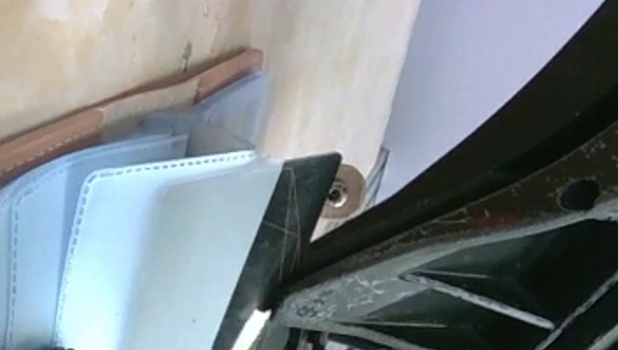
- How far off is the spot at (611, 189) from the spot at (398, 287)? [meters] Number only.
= 0.057
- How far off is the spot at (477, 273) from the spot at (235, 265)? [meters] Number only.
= 0.071
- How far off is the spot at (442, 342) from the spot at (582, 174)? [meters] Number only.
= 0.062
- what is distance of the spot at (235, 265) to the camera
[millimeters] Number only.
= 181
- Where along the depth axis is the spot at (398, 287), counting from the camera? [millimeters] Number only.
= 205
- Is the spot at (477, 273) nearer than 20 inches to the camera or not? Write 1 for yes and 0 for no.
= 1
